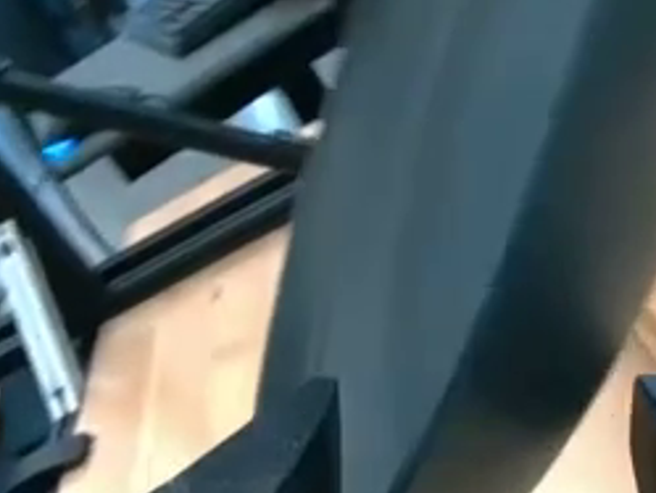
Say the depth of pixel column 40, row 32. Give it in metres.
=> 5.116
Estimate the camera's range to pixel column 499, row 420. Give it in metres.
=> 0.096
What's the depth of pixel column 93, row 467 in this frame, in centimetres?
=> 52.8
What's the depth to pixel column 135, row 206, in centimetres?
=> 89.8
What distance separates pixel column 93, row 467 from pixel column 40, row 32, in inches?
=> 197.1
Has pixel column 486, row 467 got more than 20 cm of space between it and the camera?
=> No
